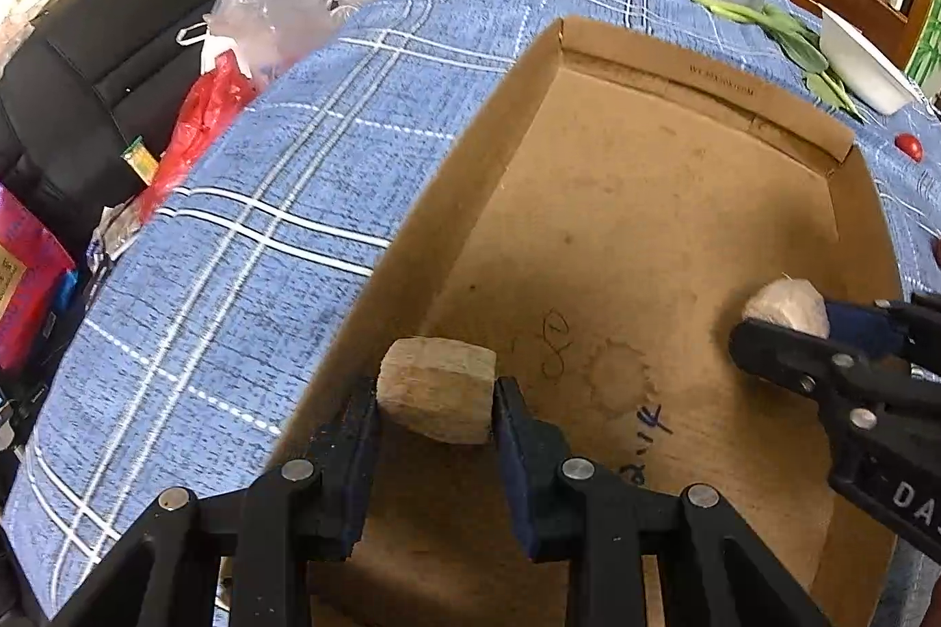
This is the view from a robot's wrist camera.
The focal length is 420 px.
Q1. What is the true 3D distance from the tan fruit chunk at [438, 389] to the empty cardboard box at [500, 111] (cm)? Roughly is fine.
A1. 12 cm

Q2. Hey, how wide's the tan fruit chunk at [438, 389] (cm)? Roughly is fine.
A2. 3 cm

Q3. Depth estimate for the empty cardboard box at [500, 111], please. Give it in cm. Roughly is fine.
A3. 17 cm

Q4. The tan fruit chunk at [438, 389] is how far from the camera (cm)? Roughly is fine.
A4. 10 cm

